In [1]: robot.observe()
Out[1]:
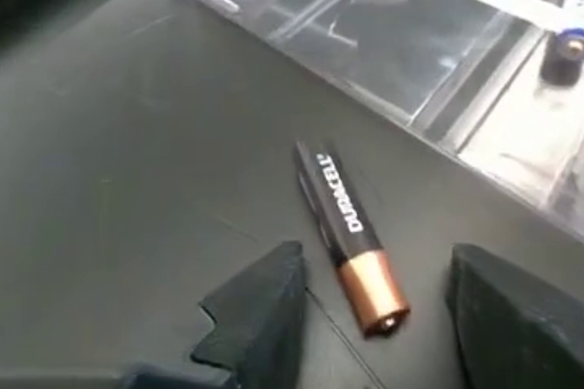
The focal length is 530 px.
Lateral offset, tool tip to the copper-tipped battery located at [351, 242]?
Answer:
0.2 inches left
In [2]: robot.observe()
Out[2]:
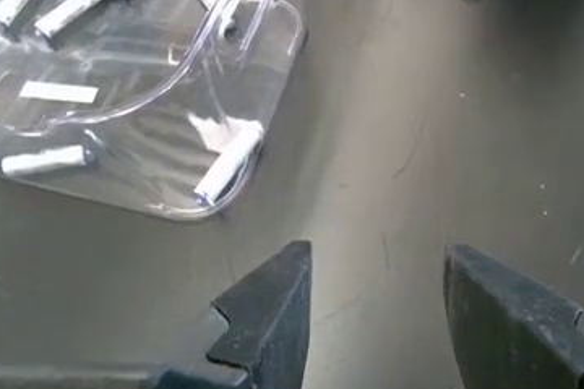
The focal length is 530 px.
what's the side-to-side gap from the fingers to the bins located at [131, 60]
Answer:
5.0 inches left
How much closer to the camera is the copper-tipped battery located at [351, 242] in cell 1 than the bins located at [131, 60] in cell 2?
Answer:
7.8 inches
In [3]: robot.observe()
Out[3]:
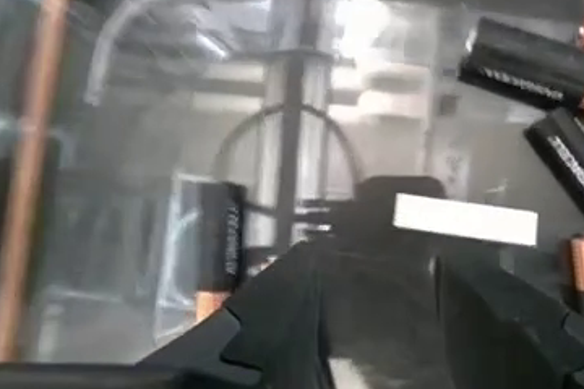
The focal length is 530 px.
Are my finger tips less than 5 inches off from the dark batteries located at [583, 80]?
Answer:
yep
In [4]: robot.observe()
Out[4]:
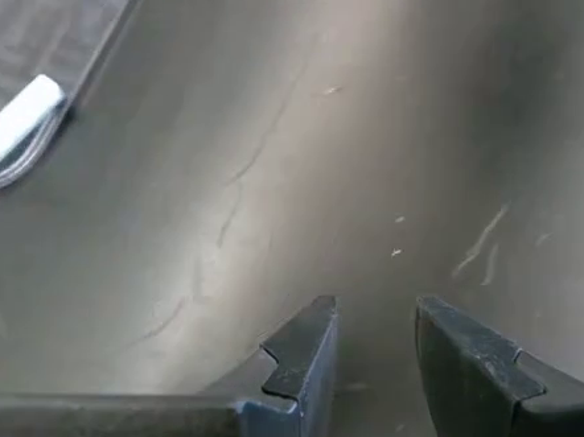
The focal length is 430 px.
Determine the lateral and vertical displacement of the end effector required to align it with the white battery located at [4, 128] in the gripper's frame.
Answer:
5.1 inches left, 1.6 inches up
